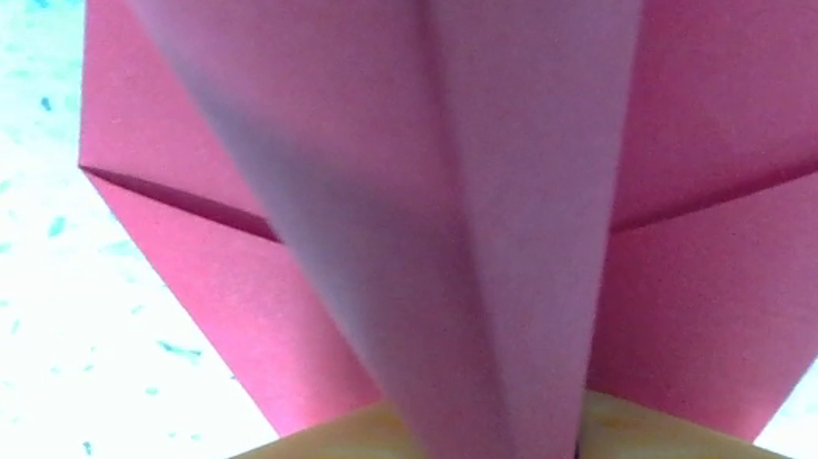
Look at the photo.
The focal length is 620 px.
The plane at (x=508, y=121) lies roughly 69 mm from the fingertips.
